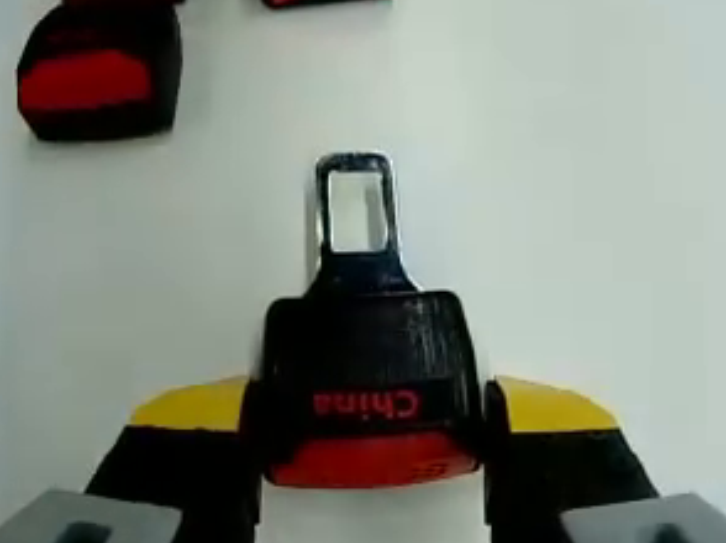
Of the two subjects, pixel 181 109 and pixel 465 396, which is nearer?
pixel 465 396

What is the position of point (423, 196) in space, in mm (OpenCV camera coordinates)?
(18, -23, 157)

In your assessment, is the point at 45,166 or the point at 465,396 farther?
the point at 45,166

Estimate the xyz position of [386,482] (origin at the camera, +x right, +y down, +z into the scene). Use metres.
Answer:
(0.006, 0.050, 0.117)

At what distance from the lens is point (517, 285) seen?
151 millimetres

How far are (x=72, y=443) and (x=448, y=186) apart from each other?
137 mm

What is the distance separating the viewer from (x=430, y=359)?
0.121 meters

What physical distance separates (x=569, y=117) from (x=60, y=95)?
171 mm

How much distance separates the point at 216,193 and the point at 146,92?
3.8cm

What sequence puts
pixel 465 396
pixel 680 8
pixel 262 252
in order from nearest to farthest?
1. pixel 465 396
2. pixel 262 252
3. pixel 680 8

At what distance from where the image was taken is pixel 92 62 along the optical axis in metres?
0.131

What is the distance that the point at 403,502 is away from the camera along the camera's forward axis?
0.433 ft

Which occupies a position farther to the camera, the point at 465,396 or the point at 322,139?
the point at 322,139

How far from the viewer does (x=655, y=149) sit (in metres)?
0.167

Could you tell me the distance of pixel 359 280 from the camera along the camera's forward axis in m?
0.139

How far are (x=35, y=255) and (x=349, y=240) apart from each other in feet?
0.326

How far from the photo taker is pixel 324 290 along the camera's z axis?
0.137 metres

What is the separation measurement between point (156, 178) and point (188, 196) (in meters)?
0.013

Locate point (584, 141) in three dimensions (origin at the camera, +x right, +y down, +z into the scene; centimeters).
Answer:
(7.7, -4.2, 16.6)

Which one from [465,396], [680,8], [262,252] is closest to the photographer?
[465,396]

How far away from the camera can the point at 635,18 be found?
18.6 centimetres

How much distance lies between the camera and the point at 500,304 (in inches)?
5.86

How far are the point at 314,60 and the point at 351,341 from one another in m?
0.100
